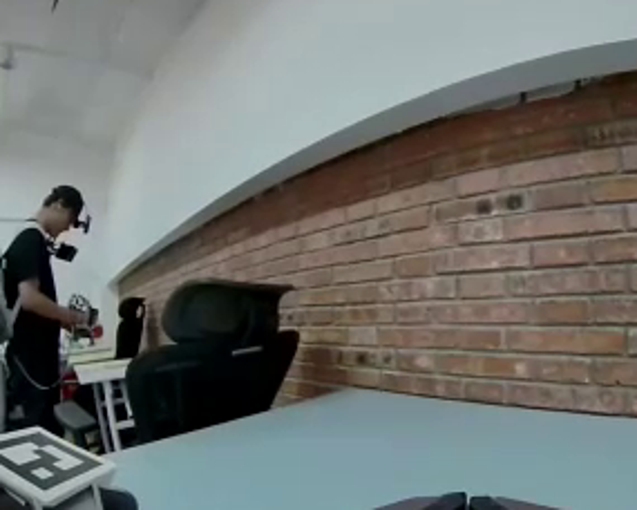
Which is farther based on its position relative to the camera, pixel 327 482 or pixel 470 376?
pixel 470 376

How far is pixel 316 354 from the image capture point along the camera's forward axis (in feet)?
3.446

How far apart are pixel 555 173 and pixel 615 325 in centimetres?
32.0

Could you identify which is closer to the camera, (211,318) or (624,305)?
(624,305)

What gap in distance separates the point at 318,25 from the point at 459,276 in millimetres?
879

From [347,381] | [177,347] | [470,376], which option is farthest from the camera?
[347,381]

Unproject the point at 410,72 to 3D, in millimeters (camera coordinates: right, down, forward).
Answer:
(167, -399, 701)

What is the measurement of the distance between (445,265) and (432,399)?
12.38 inches

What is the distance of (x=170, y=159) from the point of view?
6.504 ft

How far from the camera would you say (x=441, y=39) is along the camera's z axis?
2.126ft

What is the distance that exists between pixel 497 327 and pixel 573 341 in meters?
0.161

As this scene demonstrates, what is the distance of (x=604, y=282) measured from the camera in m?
0.442

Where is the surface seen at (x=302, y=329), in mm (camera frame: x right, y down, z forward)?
(-56, 235, 1113)

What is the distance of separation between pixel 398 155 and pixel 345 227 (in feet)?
0.823

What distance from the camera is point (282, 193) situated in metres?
1.270

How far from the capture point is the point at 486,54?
0.559 m

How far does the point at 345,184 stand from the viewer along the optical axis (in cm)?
101.3

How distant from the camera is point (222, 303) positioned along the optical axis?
79.0 centimetres

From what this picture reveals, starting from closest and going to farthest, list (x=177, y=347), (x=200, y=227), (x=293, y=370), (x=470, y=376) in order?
(x=470, y=376), (x=177, y=347), (x=293, y=370), (x=200, y=227)

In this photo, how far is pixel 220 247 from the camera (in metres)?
1.656

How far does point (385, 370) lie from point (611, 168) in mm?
693

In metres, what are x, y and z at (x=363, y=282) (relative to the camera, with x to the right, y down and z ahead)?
(0.116, 0.073, 0.916)
